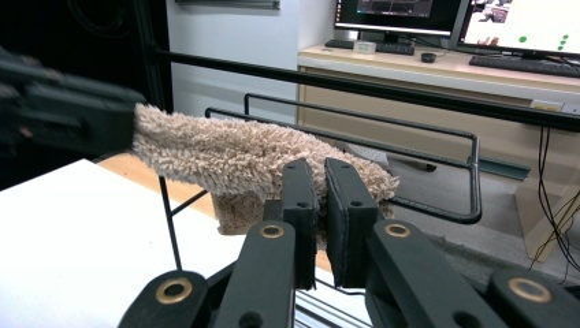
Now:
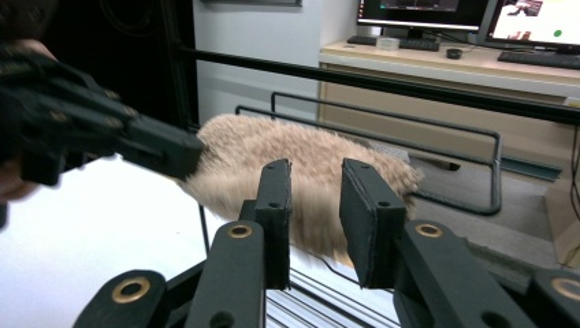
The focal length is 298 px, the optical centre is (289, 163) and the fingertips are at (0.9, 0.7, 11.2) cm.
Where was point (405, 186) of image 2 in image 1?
[381, 192]
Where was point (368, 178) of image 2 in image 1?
[346, 177]
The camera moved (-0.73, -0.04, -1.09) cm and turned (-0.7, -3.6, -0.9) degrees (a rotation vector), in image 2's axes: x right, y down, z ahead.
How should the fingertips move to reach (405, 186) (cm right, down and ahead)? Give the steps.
In image 1: (381, 192)
Lens distortion: small
Without the rotation = (381, 192) rotated by (0.7, 3.6, 0.9) degrees = (401, 191)
Shift in y = 191 - 186 = 5 px, too small to triangulate
Estimated depth: about 11.9 cm
Right of the camera = (x - centre x) * depth / focal length = (405 - 289) * 11.9 / 298 = 4.6 cm
Down from the camera = (y - centre y) * depth / focal length = (186 - 163) * 11.9 / 298 = 0.9 cm
Offset = (right, down, depth) - fingertips = (4.6, 0.9, 11.9) - (0.9, 0.7, 11.2) = (3.7, 0.2, 0.7) cm
Between the fingers? maybe
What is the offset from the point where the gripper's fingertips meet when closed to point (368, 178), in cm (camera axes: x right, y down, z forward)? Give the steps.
In image 1: (346, 177)
Lens distortion: small
Without the rotation = (346, 177) rotated by (0.7, 3.6, 0.9) degrees = (365, 175)
Shift in x = 365 - 368 = -3 px, too small to triangulate
Estimated depth: about 8.8 cm
Right of the camera = (x - centre x) * depth / focal length = (368 - 289) * 8.8 / 298 = 2.3 cm
Down from the camera = (y - centre y) * depth / focal length = (178 - 163) * 8.8 / 298 = 0.4 cm
Offset = (right, down, depth) - fingertips = (2.3, 0.4, 8.8) - (0.9, 0.7, 11.2) = (1.4, -0.3, -2.4) cm
Between the fingers? yes
